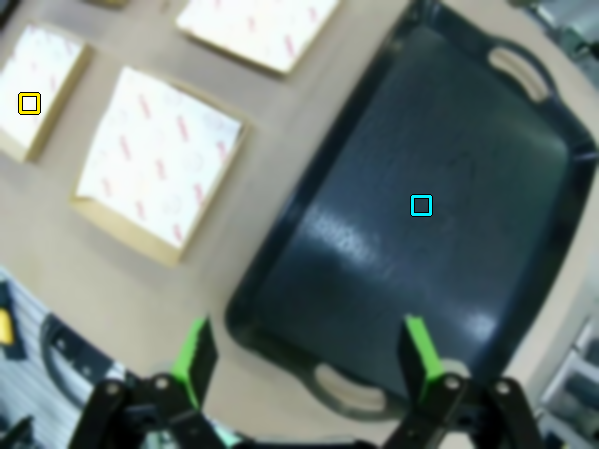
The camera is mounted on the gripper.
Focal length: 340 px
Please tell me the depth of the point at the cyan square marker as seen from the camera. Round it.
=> 12in
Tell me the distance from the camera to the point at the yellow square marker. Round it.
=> 11in
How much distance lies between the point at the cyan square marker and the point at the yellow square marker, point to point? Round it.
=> 18in
